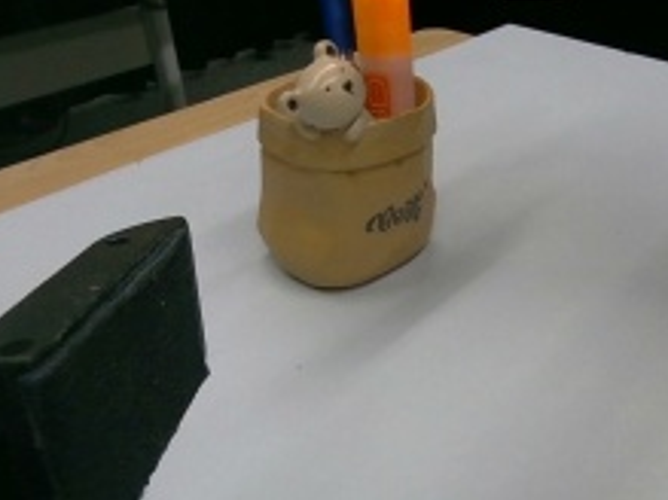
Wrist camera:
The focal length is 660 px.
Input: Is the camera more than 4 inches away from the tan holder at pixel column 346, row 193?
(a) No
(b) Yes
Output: (b)
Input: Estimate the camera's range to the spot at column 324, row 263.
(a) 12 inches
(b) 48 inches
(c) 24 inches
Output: (a)
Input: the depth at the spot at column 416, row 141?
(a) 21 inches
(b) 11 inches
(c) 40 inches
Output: (b)
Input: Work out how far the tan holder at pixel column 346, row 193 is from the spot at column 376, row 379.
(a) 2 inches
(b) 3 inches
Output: (b)
